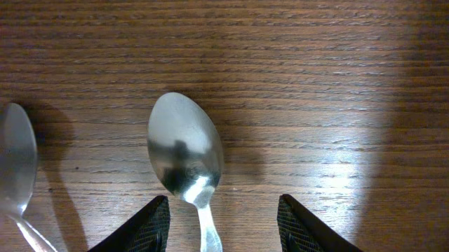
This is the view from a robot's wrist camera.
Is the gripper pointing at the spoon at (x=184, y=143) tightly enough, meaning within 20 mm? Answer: Nope
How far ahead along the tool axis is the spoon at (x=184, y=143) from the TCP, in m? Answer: 0.006 m from the fingertips.
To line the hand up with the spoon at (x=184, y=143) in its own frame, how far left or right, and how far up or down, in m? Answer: The gripper should go 0.015 m to the left and 0.027 m up.
